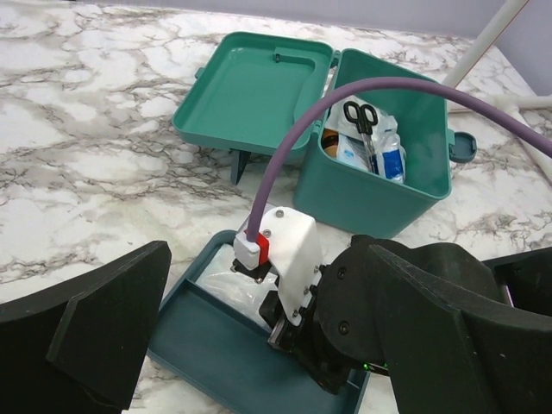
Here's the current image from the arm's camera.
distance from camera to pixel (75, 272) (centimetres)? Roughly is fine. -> 35 centimetres
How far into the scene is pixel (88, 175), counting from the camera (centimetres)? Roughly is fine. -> 41 centimetres
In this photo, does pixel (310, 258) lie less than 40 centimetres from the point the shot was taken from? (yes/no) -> yes
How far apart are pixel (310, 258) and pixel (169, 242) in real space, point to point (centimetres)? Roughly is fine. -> 21 centimetres
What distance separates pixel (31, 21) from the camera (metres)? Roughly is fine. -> 0.52 metres
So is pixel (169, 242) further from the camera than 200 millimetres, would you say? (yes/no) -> yes
